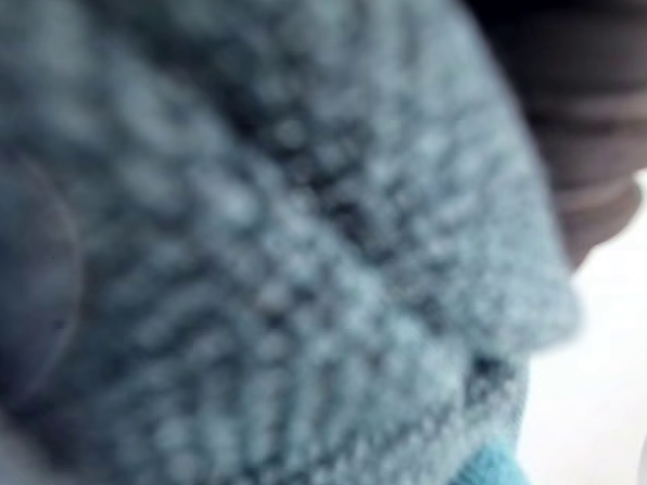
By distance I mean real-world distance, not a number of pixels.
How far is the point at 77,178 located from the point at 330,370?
0.067 m

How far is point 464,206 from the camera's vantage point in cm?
5.9

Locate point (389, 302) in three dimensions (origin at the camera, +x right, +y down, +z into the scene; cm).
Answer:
(1.6, 1.5, 8.0)

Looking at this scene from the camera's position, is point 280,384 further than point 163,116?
Yes

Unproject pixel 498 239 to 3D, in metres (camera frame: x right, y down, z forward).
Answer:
(0.046, -0.001, 0.085)

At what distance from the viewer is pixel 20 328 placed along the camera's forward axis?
0.041m

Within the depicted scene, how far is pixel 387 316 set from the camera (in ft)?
0.272

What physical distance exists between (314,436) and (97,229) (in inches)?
2.66

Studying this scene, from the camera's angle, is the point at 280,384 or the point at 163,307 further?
the point at 280,384

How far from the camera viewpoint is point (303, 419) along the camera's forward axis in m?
0.071

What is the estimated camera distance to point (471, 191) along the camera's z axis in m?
0.058

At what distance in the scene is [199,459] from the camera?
2.94 inches

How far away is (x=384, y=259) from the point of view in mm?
74

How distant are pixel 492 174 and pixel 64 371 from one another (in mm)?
93

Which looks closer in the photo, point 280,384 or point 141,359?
point 141,359

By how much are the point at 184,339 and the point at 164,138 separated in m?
0.027

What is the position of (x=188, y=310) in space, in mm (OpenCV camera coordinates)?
(-19, 9, 46)

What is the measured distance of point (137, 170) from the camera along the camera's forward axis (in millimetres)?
43

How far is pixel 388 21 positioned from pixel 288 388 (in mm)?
67

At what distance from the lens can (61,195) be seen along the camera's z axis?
4.4 centimetres
